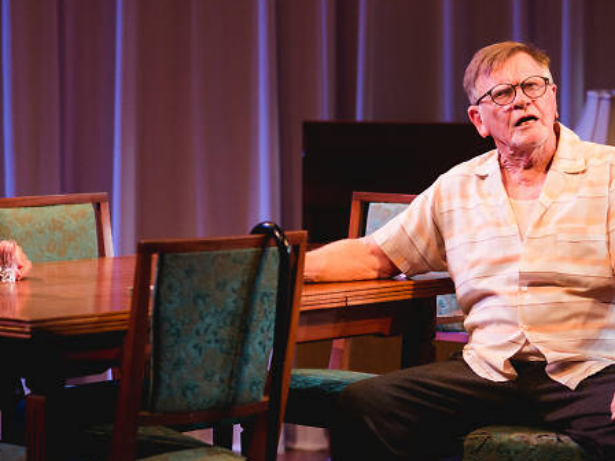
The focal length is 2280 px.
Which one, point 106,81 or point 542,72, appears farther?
point 106,81

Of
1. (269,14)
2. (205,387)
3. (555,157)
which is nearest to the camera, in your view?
(205,387)

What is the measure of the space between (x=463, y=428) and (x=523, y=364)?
0.22 meters

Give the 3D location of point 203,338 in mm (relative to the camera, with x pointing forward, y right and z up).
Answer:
(4243, -193, -201)

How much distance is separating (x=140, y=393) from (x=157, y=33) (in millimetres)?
6073

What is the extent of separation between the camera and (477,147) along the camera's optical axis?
9.14 metres

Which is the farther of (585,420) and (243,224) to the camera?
(243,224)

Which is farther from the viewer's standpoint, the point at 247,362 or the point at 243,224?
the point at 243,224

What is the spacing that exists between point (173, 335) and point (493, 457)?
42.9 inches

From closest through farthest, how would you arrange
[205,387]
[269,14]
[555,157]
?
[205,387] < [555,157] < [269,14]

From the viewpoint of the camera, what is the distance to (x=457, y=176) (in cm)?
566

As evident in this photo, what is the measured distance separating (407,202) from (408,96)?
2.94 meters

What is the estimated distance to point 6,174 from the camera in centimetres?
985

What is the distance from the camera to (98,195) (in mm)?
7395

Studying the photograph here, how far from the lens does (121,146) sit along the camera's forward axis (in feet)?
32.7

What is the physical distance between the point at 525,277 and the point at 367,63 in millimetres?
4894

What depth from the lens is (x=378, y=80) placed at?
1017 cm

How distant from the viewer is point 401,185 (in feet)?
30.3

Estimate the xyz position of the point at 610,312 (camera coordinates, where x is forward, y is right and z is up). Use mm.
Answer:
(5203, 688, -186)

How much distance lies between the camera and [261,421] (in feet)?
15.4

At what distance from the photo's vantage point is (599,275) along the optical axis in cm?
517

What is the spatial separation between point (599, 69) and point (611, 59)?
7cm

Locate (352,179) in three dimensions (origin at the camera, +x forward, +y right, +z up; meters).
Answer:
(9.27, 0.18, 0.21)
